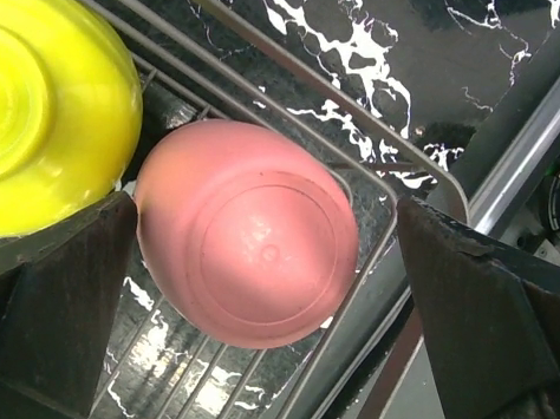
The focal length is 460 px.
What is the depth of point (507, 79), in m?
0.298
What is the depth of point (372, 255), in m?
0.136
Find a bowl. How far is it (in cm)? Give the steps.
Pixel: (247, 226)
Edge pixels: (171, 302), (314, 159)
Span in the image = √((314 − 171)² + (302 − 159)²) = 202 px
Real span ≈ 5.4 cm
Depth = focal length × real span ÷ span in the image = 460 × 5.4 ÷ 202 = 12.3 cm
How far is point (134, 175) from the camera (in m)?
0.236
